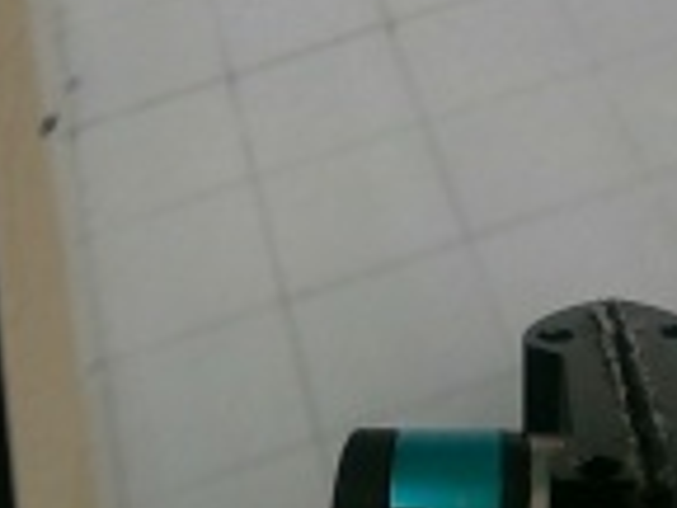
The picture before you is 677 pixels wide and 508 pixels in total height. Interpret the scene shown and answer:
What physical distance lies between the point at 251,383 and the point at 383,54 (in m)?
0.052

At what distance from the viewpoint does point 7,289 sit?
0.473 feet

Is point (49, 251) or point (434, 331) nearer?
point (434, 331)

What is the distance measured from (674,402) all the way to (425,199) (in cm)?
6.3

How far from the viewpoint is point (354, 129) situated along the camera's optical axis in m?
0.142

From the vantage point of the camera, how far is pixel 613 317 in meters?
0.090

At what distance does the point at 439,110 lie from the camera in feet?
0.460

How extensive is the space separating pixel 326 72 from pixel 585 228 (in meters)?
0.046

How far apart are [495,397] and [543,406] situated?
0.027m

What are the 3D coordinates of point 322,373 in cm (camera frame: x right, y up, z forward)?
(-0.2, -1.4, 12.3)

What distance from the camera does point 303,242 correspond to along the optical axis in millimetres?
134

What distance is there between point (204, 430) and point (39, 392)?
0.079 ft

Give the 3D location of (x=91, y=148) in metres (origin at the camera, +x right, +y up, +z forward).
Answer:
(-0.034, 0.014, 0.152)

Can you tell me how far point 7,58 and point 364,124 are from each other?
60 millimetres

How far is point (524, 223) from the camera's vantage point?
12.7 centimetres

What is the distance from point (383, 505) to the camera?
2.92 inches

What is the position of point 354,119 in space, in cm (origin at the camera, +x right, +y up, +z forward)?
(0.3, 1.8, 14.3)

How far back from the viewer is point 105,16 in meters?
0.167

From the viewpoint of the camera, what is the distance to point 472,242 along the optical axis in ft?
0.418
